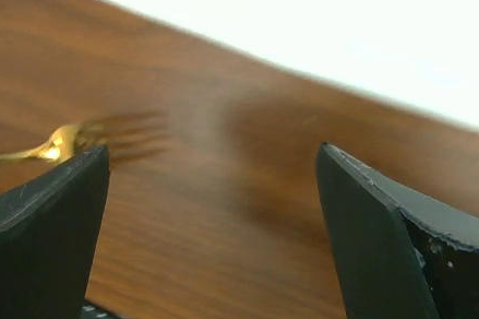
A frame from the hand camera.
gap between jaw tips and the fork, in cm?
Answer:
8.1
